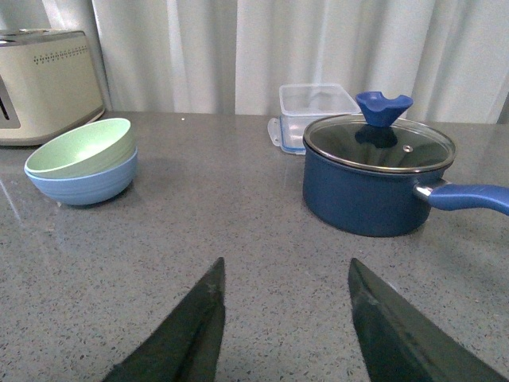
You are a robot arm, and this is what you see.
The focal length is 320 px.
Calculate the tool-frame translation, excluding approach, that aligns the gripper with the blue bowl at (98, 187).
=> Left by 0.194 m, then down by 0.109 m.
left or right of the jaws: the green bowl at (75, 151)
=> Left.
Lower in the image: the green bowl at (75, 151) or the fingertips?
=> The fingertips.
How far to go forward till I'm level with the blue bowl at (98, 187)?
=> 0.251 m.
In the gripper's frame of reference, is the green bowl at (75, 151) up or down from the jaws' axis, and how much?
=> Down by 0.102 m.
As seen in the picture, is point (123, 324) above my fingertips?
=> No.
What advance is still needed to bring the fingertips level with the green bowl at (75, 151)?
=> 0.344 m.
